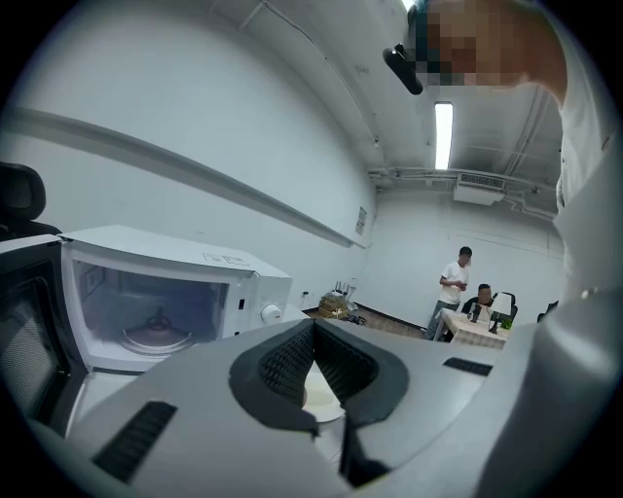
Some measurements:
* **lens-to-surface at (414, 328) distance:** 255 centimetres
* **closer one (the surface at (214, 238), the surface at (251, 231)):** the surface at (214, 238)
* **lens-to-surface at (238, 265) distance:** 28 centimetres
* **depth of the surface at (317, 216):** 189 centimetres
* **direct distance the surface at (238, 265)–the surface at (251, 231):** 124 centimetres
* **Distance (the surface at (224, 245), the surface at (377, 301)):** 323 centimetres
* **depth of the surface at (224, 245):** 123 centimetres
